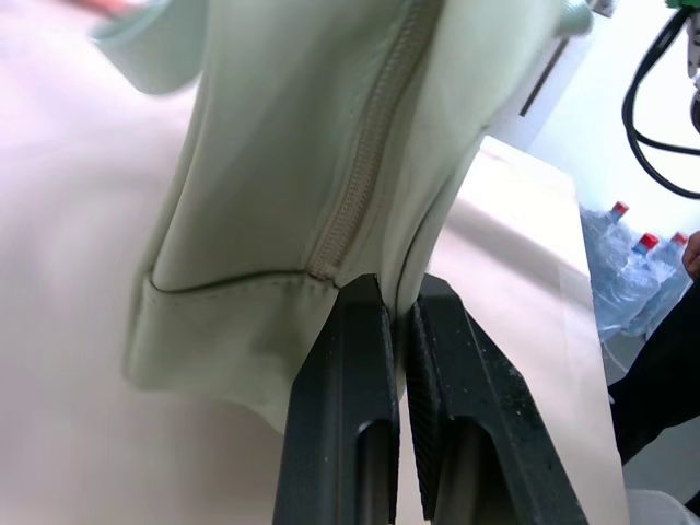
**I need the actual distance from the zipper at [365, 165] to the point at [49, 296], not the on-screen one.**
14.6 cm

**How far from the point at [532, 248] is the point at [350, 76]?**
33.1 cm

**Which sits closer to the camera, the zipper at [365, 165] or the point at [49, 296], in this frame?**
The zipper at [365, 165]

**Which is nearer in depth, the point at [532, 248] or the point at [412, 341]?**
The point at [412, 341]

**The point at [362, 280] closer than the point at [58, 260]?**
Yes

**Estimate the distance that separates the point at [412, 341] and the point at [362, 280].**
1.8 cm

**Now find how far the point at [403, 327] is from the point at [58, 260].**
16.9 cm

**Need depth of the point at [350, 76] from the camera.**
8.1 cm

